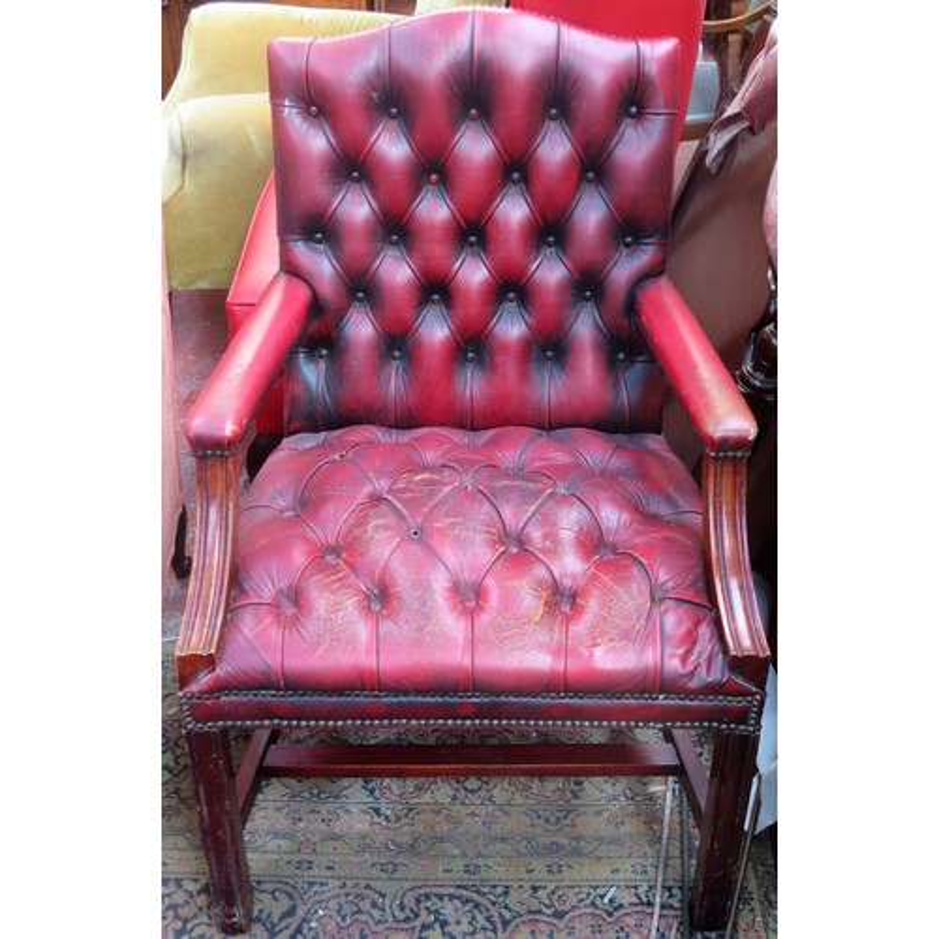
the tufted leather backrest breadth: 1.8 ft.
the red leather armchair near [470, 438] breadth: 2.3 ft.
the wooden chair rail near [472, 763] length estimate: 1.8 ft.
